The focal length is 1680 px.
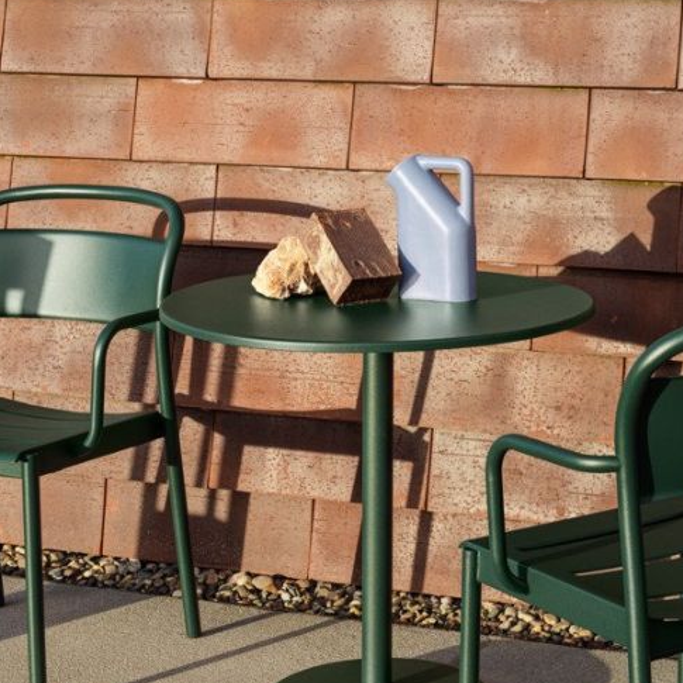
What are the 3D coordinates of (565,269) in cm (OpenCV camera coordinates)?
(43, -14, 324)

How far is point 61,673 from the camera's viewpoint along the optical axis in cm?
302

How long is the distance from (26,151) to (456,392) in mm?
1079

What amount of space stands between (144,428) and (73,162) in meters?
0.78

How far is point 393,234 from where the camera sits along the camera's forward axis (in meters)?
3.36

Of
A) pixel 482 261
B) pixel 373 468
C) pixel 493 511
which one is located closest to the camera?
pixel 493 511

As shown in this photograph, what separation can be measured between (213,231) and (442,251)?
90cm

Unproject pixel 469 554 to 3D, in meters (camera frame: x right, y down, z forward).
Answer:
(0.17, 0.29, 2.27)

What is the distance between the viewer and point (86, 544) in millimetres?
3693

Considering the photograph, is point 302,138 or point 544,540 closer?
point 544,540

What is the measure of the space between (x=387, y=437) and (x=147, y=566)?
109cm

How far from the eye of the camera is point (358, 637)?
323 cm

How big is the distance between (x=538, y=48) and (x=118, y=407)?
1.18 metres

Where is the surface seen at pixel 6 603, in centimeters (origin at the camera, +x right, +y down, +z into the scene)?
(-67, 52, 342)

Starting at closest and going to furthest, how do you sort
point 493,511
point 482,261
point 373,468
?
point 493,511, point 373,468, point 482,261

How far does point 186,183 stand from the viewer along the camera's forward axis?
11.5ft

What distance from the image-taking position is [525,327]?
245 centimetres

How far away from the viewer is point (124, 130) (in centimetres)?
354

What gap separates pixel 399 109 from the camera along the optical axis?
3322 millimetres

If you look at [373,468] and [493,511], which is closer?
[493,511]

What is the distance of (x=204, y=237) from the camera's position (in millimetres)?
3491

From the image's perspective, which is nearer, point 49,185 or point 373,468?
point 373,468

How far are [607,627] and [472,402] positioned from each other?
1294 millimetres
